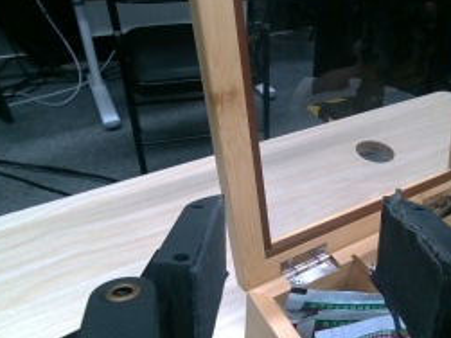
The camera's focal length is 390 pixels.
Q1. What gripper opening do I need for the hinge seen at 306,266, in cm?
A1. 2 centimeters

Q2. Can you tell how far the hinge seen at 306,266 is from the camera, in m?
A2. 0.26 meters

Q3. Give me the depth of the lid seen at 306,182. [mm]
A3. 255 millimeters

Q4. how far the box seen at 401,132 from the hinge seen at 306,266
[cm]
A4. 12 centimeters

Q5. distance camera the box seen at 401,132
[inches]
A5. 11 inches

